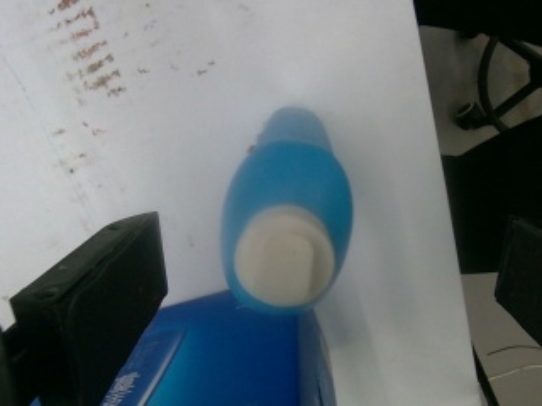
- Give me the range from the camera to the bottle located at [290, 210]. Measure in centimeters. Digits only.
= 11.9
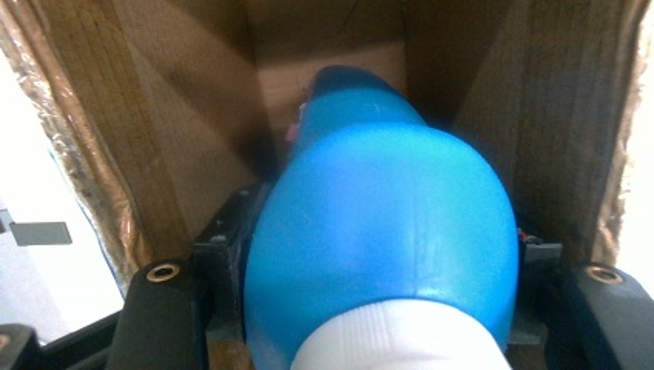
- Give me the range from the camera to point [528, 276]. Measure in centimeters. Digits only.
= 7.2
